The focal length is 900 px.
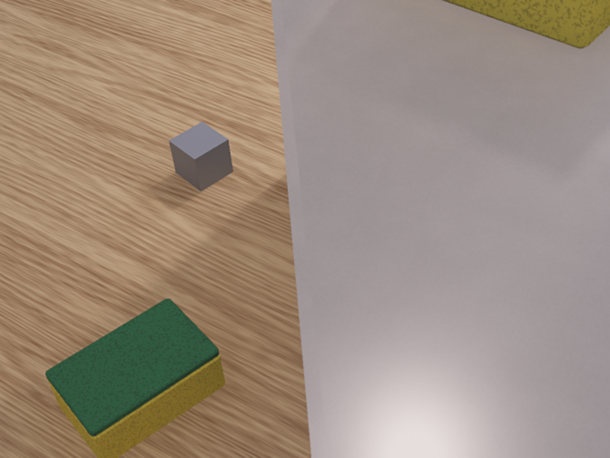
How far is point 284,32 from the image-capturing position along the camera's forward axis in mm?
346

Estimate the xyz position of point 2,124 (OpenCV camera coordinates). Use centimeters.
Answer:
(-29.4, -10.2, 87.6)

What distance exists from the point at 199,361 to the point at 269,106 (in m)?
0.340

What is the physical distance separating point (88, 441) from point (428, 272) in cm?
40.5

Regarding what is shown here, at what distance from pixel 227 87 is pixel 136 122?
0.098 metres

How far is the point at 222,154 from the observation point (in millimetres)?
783

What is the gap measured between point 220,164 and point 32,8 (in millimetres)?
393

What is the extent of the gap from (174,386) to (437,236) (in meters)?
0.373

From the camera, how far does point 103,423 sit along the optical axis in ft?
1.876

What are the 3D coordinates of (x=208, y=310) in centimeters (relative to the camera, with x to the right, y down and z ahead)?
(-7.4, 6.2, 68.8)

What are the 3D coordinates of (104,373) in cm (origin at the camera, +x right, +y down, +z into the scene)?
(-13.3, 9.6, 60.0)

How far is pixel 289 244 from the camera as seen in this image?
0.733 metres

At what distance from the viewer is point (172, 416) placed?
614 millimetres

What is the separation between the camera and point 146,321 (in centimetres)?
63.0

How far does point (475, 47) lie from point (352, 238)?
10.9 centimetres

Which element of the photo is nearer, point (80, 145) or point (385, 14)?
point (385, 14)

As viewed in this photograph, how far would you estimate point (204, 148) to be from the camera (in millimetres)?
770

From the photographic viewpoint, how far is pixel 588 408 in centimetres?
21.7

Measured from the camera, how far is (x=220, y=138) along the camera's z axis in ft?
2.556
